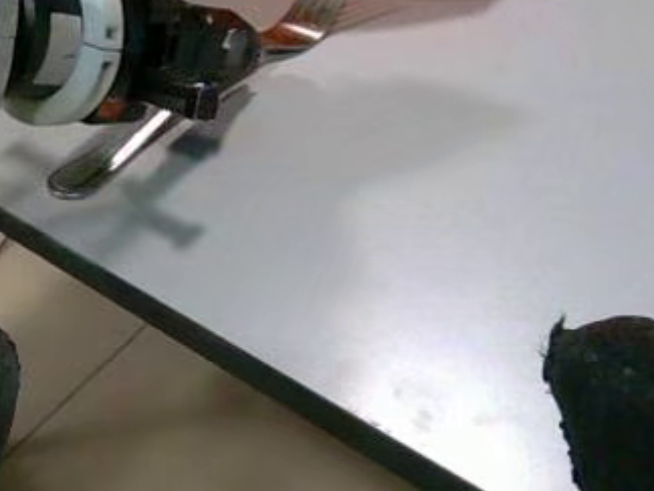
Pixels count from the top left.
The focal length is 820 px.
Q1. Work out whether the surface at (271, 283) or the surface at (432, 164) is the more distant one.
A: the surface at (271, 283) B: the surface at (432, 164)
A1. B: the surface at (432, 164)

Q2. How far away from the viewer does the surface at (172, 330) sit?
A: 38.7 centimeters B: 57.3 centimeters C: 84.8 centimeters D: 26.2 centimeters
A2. D: 26.2 centimeters

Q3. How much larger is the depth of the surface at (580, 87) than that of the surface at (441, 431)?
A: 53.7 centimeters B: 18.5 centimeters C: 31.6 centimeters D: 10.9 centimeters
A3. D: 10.9 centimeters

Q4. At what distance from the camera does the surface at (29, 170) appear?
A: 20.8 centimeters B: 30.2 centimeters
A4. B: 30.2 centimeters

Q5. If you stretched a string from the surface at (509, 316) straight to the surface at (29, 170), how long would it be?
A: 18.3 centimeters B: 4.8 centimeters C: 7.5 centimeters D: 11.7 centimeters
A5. A: 18.3 centimeters

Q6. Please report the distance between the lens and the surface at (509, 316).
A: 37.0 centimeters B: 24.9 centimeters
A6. B: 24.9 centimeters

